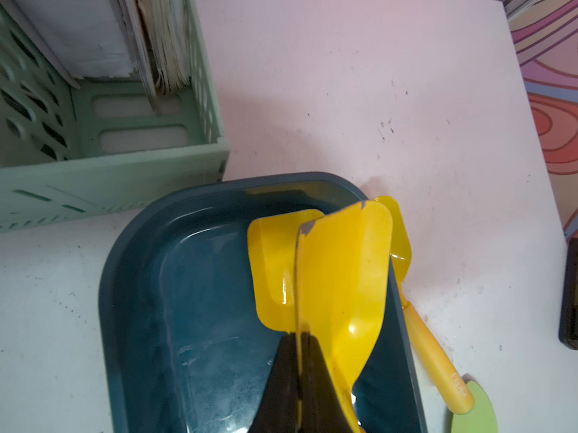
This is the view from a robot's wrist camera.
i need the depth for the spot at [98, 374]
I need it in centimeters. Just the number. Answer: 15.9
What's the distance from my viewpoint to the spot at [180, 191] in centimeters? Just the number. Answer: 12.5
The spot at [386, 32] — depth in centimeters? Just the number. Answer: 28.3
In this picture, how far from the camera is the spot at [93, 368] in centimeters? Just the number. Answer: 15.8
Tell me how far it is between the spot at [180, 191] and the spot at [180, 257]. I need it in centimeters. Just the number. Answer: 7.1
What's the z-distance of the spot at [180, 257] from the camera in centimeters? Just the number. Answer: 17.9
Length of the straight line joining the spot at [556, 125] and the spot at [436, 85] in centimeters? Just the number. Answer: 28.2
the depth at the spot at [556, 125] in centimeters? Just the number. Answer: 39.6
